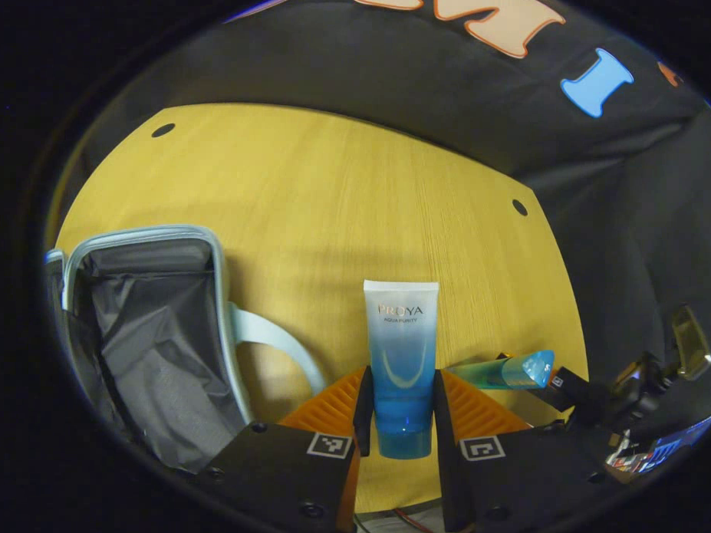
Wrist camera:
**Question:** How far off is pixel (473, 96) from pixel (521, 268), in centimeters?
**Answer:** 41.4 centimeters

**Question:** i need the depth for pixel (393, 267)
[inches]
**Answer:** 12.0 inches

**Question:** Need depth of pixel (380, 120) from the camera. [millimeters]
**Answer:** 437 millimeters

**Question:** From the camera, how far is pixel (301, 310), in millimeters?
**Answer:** 249 millimeters

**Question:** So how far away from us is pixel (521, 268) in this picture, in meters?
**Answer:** 0.388 meters

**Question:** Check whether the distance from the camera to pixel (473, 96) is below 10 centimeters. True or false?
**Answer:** false

